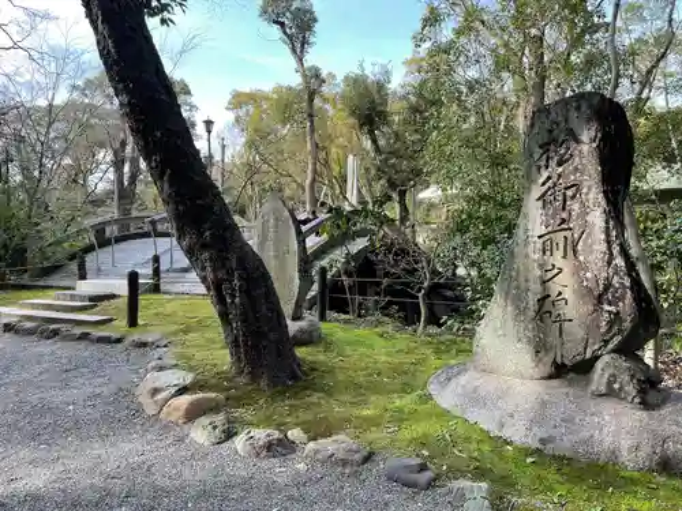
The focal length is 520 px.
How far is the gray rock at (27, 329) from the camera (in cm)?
710.4
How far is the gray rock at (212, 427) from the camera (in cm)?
340.6
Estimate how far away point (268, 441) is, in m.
3.11
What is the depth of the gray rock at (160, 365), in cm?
495.7
